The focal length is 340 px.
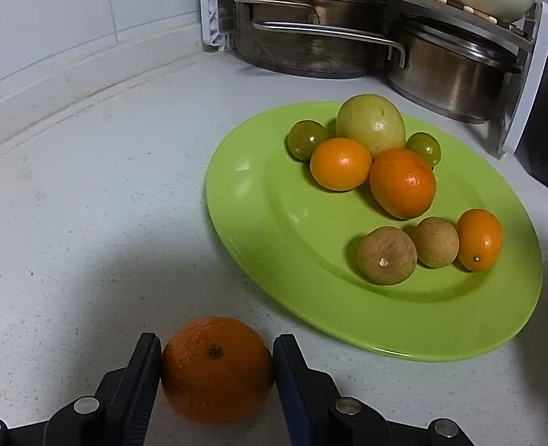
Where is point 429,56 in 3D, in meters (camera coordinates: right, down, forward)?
(0.172, -0.179, 0.305)

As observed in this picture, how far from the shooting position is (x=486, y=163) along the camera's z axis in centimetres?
23.0

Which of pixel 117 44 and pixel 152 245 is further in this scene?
pixel 117 44

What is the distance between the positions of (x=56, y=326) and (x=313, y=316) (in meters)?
0.121

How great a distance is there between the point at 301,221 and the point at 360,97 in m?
0.098

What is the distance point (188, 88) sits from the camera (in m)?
0.333

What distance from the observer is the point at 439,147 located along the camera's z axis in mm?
226

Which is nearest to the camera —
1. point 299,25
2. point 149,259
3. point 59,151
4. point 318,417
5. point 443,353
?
point 318,417

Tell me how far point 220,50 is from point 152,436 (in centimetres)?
46.8

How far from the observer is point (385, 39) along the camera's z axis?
1.039ft

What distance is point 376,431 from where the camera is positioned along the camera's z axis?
64mm

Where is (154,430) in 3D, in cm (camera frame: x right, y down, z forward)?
(-4.4, 8.0, 10.7)

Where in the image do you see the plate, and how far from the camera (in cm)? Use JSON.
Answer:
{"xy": [330, 300], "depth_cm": 13.9}

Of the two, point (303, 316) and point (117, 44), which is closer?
point (303, 316)

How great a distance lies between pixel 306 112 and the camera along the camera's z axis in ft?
0.846

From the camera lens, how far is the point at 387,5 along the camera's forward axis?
342mm

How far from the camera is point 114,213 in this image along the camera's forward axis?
0.192 metres

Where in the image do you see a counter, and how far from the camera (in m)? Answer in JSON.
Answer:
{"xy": [1, 213], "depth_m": 0.186}

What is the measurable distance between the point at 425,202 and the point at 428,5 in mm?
204

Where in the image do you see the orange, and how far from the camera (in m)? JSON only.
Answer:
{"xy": [215, 369], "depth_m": 0.094}
